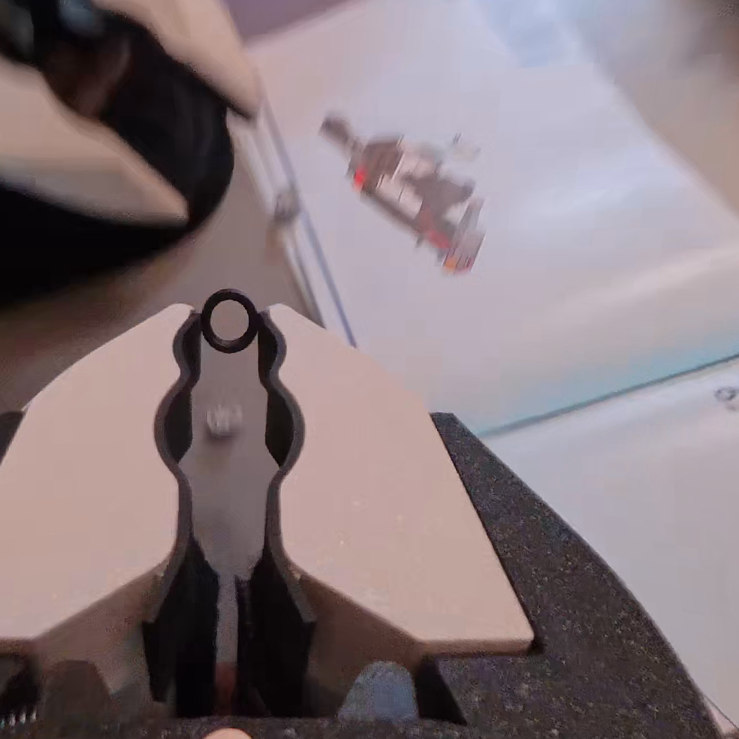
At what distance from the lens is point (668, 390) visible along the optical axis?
0.198m

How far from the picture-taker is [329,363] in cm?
10.8

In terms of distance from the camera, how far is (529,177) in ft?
0.747

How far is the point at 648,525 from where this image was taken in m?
0.185

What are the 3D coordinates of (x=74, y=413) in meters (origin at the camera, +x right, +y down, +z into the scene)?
(-0.046, 0.007, 0.086)

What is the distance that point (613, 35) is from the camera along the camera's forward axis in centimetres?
25.0

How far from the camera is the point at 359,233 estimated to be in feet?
0.731

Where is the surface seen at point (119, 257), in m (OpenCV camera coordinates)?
(-0.097, -0.044, 0.219)

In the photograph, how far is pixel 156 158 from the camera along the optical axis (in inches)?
8.73

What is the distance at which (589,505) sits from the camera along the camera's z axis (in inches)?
7.36

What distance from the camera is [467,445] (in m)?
0.096
